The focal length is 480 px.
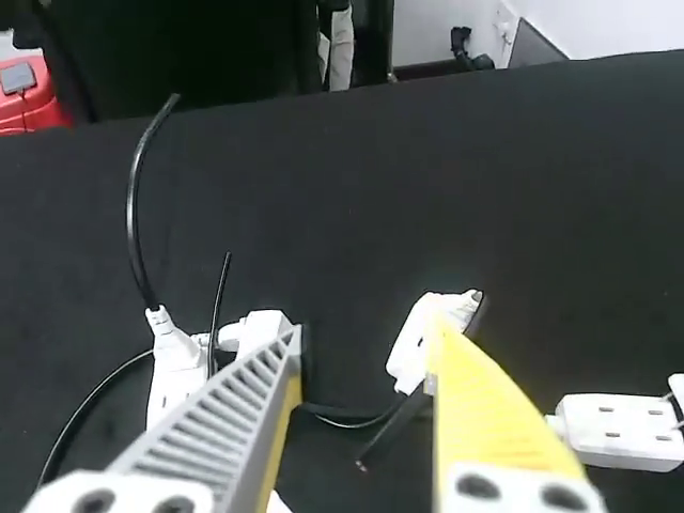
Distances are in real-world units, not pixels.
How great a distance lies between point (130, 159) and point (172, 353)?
22.7 centimetres

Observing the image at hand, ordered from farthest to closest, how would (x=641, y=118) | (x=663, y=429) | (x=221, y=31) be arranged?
(x=221, y=31)
(x=641, y=118)
(x=663, y=429)

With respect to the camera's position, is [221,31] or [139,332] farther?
[221,31]

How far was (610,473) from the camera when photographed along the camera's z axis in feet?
0.76

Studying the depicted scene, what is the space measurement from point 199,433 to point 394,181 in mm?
310

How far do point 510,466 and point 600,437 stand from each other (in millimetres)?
176

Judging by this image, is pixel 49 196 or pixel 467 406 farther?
pixel 49 196

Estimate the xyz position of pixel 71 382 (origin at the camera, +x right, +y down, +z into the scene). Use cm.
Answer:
(-15.0, 7.6, 28.3)

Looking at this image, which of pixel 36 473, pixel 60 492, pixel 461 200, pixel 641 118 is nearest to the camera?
pixel 60 492

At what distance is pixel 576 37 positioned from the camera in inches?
36.98

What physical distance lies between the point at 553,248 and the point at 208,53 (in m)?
0.52

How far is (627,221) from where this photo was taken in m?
0.33

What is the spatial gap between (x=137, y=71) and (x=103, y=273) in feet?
1.33

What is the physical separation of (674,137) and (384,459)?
346 millimetres

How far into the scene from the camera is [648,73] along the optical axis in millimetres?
448

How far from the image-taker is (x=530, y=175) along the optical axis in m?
0.37

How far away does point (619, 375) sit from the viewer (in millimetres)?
262

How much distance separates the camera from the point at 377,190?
1.212 ft

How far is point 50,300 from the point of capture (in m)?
0.32

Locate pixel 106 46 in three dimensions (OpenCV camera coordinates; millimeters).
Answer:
(-280, -255, 610)

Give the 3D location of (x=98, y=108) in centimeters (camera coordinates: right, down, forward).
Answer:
(-31.2, -19.2, 65.9)

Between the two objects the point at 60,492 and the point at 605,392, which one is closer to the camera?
the point at 60,492

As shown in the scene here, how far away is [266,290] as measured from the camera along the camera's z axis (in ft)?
1.03
